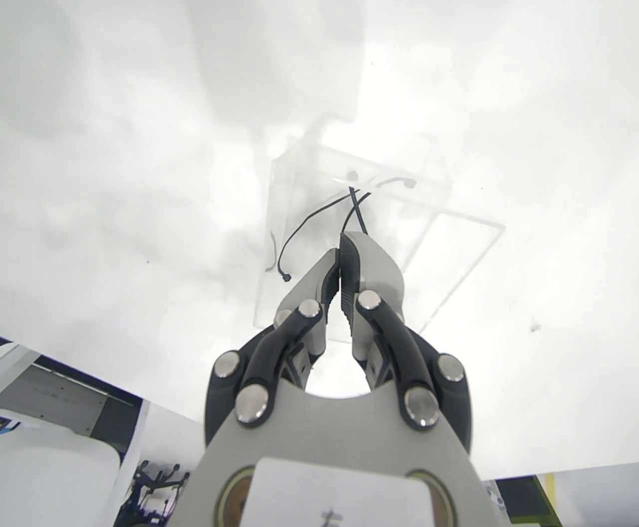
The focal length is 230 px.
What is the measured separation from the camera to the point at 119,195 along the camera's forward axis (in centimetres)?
12.7

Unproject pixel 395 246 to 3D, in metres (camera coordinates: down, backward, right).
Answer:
(0.000, -0.146, 0.037)

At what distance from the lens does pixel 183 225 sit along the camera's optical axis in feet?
0.452

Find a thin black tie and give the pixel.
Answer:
(355, 201)

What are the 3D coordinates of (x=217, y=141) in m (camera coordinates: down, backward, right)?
(-0.053, -0.112, -0.061)

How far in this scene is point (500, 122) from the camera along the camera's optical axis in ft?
0.353

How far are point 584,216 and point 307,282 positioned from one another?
0.556ft

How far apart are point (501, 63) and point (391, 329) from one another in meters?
0.121

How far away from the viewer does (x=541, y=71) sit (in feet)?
0.317

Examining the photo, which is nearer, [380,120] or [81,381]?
[380,120]

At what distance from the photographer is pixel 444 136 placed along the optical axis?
0.111 meters

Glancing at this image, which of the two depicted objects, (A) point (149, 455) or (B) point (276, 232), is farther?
(A) point (149, 455)

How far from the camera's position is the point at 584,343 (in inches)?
7.92

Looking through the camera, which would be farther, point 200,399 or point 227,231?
point 200,399

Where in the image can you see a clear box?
[466,220]

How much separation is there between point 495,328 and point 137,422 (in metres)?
0.564

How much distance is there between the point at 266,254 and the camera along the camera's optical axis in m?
0.149

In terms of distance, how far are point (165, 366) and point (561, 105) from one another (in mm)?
358

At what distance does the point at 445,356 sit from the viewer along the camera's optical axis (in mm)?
72
